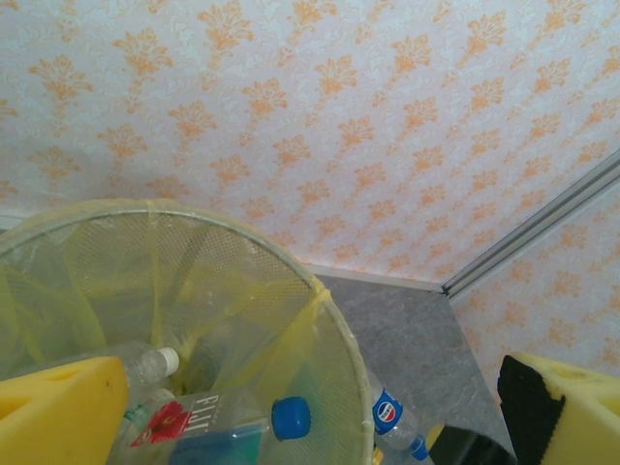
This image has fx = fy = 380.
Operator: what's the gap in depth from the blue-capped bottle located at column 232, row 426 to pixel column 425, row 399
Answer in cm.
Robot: 37.1
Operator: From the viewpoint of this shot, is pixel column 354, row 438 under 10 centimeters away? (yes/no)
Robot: no
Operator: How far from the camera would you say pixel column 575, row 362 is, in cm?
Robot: 69.9
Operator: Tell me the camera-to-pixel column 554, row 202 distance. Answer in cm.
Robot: 75.3
